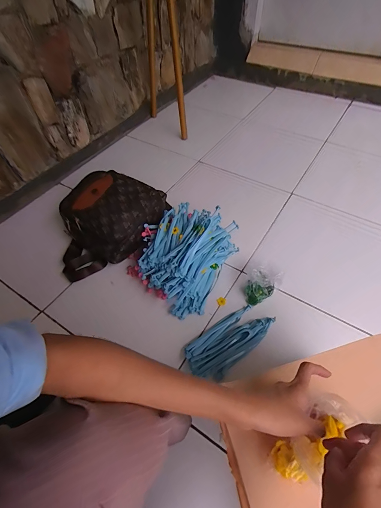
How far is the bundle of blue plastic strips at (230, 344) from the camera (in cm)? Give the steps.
Endpoints: (198, 377), (264, 317)
Physical size ≈ 21.6 cm
Apparent size = sqrt((264 - 198)^2 + (377 - 317)^2) = 89 px
Focal length ≈ 280 px
Depth = focal length * physical size / apparent size = 280 * 21.6 / 89 = 68.0 cm
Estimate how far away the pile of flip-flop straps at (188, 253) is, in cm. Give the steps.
Endpoints: (218, 206), (165, 298)
Physical size ≈ 29.1 cm
Apparent size = sqrt((218 - 165)^2 + (298 - 206)^2) = 106 px
Depth = focal length * physical size / apparent size = 280 * 29.1 / 106 = 76.9 cm
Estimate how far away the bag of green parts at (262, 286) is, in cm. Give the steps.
Endpoints: (271, 269), (249, 306)
Physical size ≈ 11.3 cm
Apparent size = sqrt((271 - 249)^2 + (306 - 269)^2) = 43 px
Depth = focal length * physical size / apparent size = 280 * 11.3 / 43 = 73.6 cm
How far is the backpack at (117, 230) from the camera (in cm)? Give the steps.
Endpoints: (59, 207), (171, 207)
Physical size ≈ 34.1 cm
Apparent size = 171 - 59 = 112 px
Depth = focal length * physical size / apparent size = 280 * 34.1 / 112 = 85.2 cm
